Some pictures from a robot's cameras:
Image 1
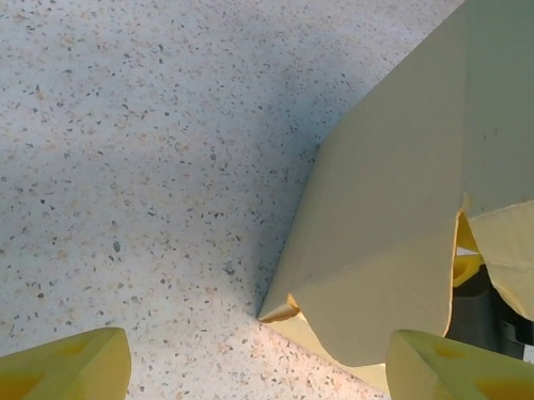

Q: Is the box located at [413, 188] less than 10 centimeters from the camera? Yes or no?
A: no
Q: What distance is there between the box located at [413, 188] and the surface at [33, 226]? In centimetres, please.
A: About 16.9 centimeters, straight-line.
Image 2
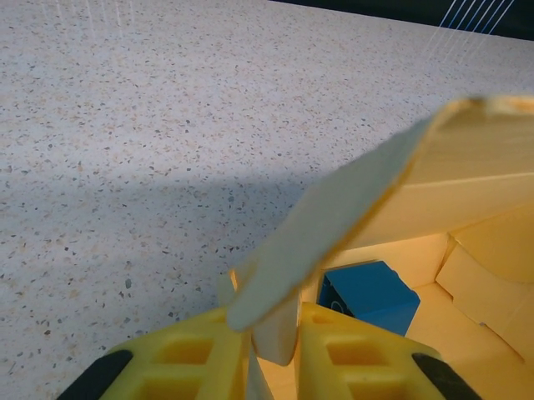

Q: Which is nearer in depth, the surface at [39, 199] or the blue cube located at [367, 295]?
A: The closer one is the blue cube located at [367, 295].
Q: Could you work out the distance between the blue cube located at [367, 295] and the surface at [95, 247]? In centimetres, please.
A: Best guess: 15.3 centimeters.
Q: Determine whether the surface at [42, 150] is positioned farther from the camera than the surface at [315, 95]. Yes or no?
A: no
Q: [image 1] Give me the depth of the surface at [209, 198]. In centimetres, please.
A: Around 24.9 centimeters.
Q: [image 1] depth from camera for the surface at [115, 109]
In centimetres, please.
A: About 23.9 centimeters from the camera.
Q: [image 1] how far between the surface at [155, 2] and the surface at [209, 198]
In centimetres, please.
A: Looks like 15.0 centimeters.
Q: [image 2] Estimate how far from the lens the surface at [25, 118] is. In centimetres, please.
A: The depth is 23.3 centimeters.
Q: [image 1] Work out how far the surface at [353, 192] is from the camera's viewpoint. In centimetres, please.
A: Approximately 20.2 centimeters.
